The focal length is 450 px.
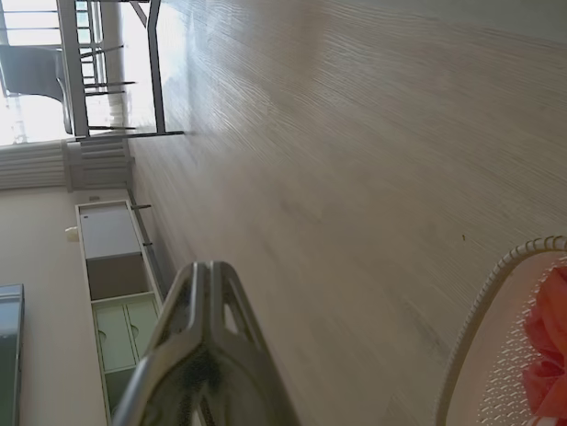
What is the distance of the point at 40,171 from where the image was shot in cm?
342.6

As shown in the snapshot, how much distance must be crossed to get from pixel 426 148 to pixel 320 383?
648 mm

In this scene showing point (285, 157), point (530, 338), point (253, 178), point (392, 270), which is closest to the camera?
point (530, 338)

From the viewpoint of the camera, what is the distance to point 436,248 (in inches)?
26.99

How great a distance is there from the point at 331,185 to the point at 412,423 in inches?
16.95

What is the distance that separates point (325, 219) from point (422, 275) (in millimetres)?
270

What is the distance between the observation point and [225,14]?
1269mm

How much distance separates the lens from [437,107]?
2.104 ft

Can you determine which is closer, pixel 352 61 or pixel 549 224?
pixel 549 224

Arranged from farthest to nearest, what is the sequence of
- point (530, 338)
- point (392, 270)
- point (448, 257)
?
1. point (392, 270)
2. point (448, 257)
3. point (530, 338)

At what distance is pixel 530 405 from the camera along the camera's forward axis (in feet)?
1.569

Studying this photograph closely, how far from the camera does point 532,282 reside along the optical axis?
1.397 ft

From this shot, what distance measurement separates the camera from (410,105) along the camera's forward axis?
689mm

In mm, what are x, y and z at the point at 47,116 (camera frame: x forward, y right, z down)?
(3382, -1892, -779)

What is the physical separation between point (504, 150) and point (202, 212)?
4.429ft

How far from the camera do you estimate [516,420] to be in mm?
484

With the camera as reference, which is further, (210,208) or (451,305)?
(210,208)

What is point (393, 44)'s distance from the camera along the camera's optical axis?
27.43 inches

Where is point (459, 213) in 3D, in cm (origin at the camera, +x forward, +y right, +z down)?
(63.8, 22.4, -0.1)

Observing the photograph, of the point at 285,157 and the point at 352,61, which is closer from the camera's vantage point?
the point at 352,61

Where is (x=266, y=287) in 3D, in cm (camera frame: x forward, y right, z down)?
(130.3, -5.2, 21.1)

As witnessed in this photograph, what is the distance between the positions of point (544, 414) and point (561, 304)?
5.45 inches

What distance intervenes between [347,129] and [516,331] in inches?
18.22
